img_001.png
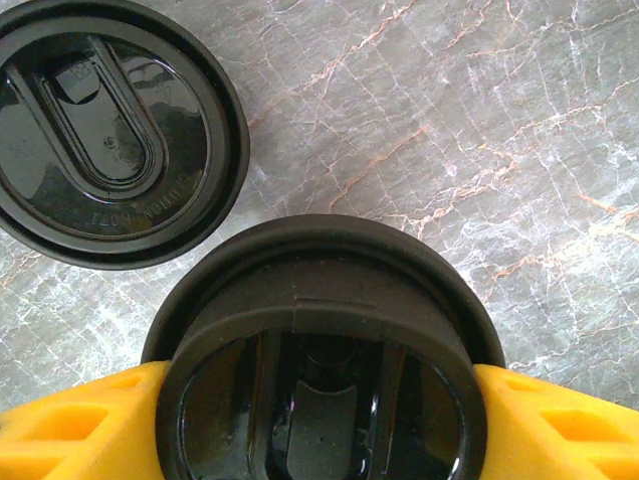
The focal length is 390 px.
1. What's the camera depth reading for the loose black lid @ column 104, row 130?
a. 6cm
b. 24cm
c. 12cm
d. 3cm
c.
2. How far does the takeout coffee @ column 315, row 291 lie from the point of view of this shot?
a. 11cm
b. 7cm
b.
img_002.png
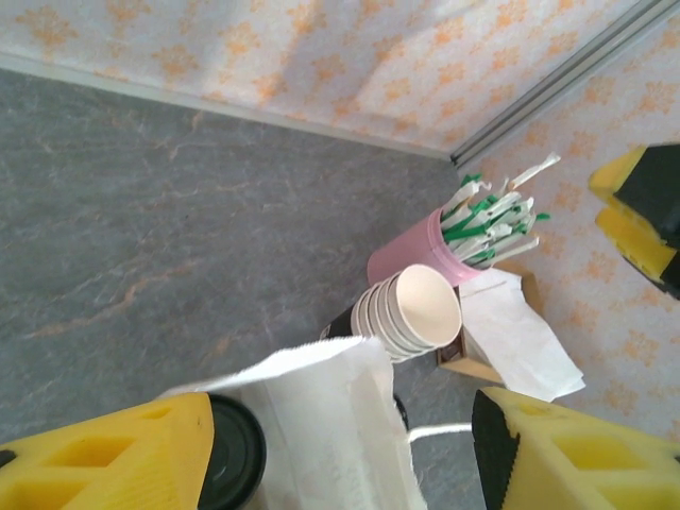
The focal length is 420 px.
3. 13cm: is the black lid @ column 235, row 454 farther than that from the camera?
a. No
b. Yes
b.
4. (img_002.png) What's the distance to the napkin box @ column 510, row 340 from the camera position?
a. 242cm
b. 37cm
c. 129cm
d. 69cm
d.
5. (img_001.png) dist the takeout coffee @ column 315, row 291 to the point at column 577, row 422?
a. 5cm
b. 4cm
a.
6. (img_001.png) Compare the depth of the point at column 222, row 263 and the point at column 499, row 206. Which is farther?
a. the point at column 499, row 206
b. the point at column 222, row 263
a.
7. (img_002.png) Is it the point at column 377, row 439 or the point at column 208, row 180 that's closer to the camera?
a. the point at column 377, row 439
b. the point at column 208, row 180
a.
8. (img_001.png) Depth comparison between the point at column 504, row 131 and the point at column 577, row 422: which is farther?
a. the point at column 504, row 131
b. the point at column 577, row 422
a.
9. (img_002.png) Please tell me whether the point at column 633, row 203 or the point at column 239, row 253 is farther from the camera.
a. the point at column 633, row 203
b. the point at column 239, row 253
b.
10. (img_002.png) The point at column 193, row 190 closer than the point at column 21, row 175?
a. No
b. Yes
a.
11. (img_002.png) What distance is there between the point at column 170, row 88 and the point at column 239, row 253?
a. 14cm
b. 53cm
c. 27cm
c.
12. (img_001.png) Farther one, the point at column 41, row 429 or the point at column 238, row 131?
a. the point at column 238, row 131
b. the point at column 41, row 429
a.
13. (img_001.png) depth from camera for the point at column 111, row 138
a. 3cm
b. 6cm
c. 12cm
c.
